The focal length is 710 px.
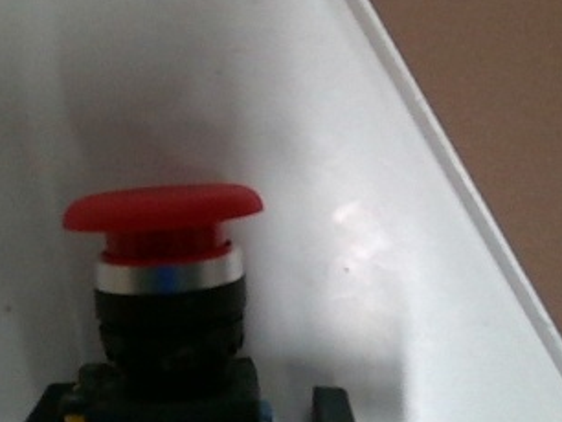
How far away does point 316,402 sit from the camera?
154 mm

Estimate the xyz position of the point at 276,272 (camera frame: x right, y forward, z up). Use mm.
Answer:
(-1, 170, -14)

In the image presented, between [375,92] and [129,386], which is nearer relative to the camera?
[129,386]

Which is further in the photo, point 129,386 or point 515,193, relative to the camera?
point 515,193

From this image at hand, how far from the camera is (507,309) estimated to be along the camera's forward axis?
0.578 ft

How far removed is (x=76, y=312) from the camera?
0.168 metres

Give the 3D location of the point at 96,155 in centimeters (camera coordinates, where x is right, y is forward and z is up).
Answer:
(-4.4, 16.5, 1.3)

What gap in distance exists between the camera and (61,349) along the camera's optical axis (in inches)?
6.62

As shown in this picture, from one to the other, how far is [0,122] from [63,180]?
0.066ft

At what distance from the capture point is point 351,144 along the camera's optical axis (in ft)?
0.557

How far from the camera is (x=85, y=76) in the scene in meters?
0.164

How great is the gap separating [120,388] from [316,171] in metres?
0.066

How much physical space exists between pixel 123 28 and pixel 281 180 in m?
0.052

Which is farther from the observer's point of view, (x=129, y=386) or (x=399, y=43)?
(x=399, y=43)

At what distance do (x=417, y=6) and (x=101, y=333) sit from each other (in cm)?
10.7

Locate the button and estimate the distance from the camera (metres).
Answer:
(164, 312), 0.139 metres

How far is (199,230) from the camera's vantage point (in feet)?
0.474

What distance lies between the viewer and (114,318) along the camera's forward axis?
0.142m
